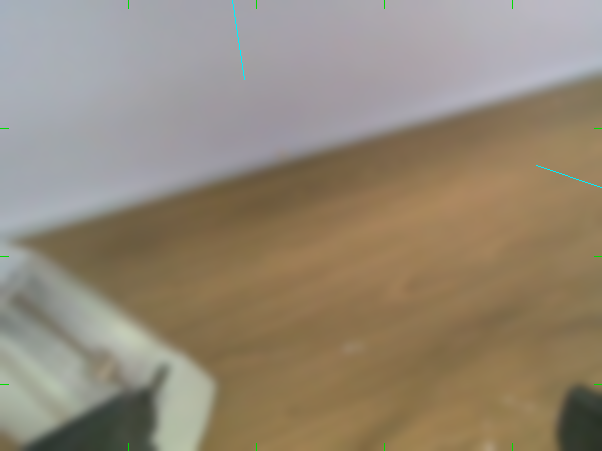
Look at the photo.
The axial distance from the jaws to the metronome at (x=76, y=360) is 10.6 centimetres.
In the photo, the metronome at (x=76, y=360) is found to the left of the gripper.
